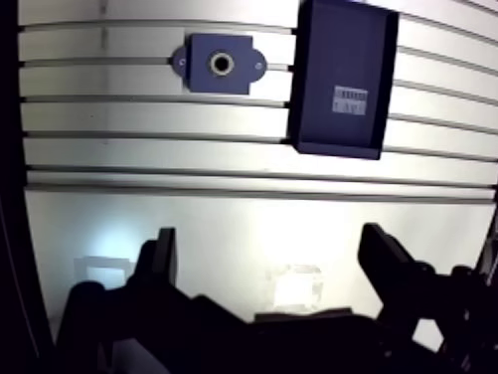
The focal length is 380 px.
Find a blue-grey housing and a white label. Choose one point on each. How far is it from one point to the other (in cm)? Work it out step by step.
Blue-grey housing: pixel (199, 64), depth ≈ 44.6 cm
White label: pixel (351, 98), depth ≈ 48.2 cm
Offset across the image ≈ 20.9 cm
Depth offset = 48.2 - 44.6 = 3.6 cm
Straight-line distance = √(offset across the image² + depth offset²) = √(20.9² + 3.6²) = 21.2 cm
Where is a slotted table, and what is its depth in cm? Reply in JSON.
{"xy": [180, 119], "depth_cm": 49.6}
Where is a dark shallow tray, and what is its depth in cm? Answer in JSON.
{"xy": [336, 149], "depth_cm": 48.5}
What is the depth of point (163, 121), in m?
0.497
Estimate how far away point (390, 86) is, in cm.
45.5
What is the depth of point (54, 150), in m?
0.506
